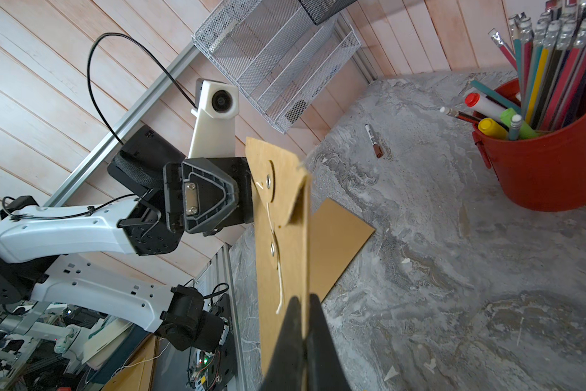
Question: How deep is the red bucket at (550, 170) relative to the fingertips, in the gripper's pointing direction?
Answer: 15.8 cm

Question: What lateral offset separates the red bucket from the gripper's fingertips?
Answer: 24.6 cm to the right

